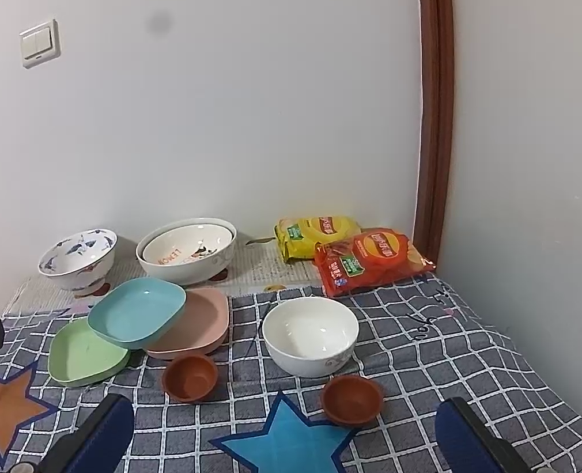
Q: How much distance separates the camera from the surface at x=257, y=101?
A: around 67.4 cm
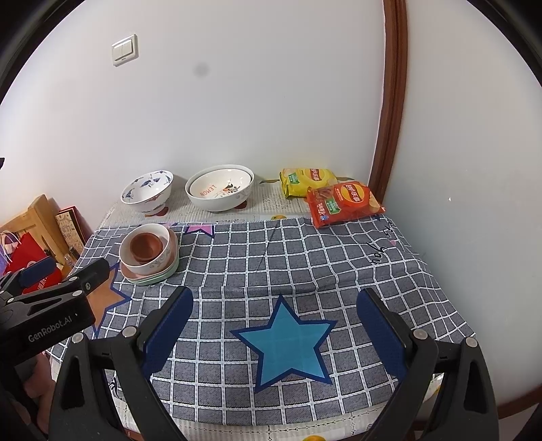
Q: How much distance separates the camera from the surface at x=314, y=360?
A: around 27.5 cm
